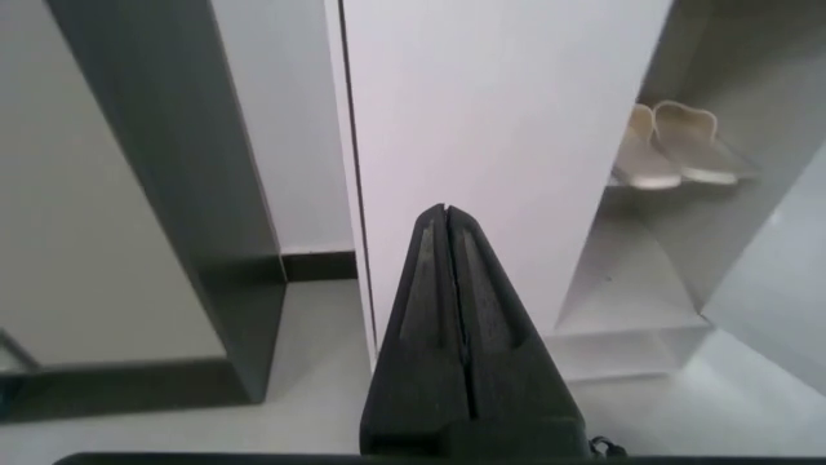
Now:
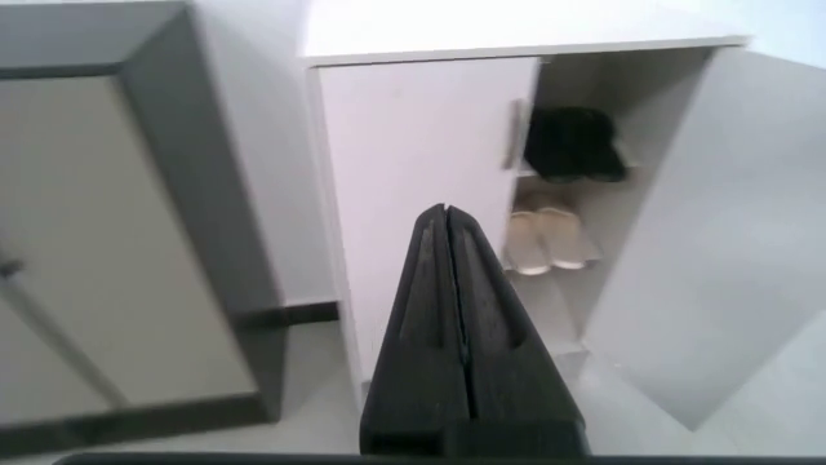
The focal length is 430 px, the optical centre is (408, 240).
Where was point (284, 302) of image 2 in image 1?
[282, 250]
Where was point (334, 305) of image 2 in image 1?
[352, 257]
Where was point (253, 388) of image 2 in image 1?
[220, 349]
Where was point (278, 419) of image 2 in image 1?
[263, 397]
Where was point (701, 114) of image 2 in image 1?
out of view
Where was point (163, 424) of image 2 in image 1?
[105, 394]
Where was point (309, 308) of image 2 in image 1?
[316, 259]
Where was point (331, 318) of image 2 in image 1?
[345, 276]
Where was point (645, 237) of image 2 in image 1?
out of view
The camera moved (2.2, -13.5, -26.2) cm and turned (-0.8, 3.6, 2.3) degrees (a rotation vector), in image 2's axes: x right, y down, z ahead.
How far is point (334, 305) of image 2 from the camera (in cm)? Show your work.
Match in image 1: (352, 257)
Lens distortion: small
Corrected for the turn = (352, 257) rotated by (0.8, -3.6, -2.3) degrees = (325, 254)
Parallax in y = 254 − 305 = -51 px
Pixels from centre = 254 − 240 = 14 px
Depth = (focal length × move down − pixels from centre × move ahead) ÷ parallax = (430 × (-13.5) − 14 × (-26.2)) ÷ (-51) = (-5805 − (-366.8)) ÷ (-51) = -5438.2 ÷ (-51) = 106.6 cm
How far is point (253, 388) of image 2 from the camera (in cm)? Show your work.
Match in image 1: (220, 349)
Lens distortion: small
Corrected for the turn = (220, 349) rotated by (0.8, -3.6, -2.3) degrees = (192, 354)
Parallax in x = 192 − 253 = -61 px
Pixels from centre = 192 − 408 = -216 px
Depth = (focal length × move right − pixels from centre × move ahead) ÷ parallax = (430 × 2.2 − (-216) × (-26.2)) ÷ (-61) = (946 − 5659.2) ÷ (-61) = -4713.2 ÷ (-61) = 77.3 cm
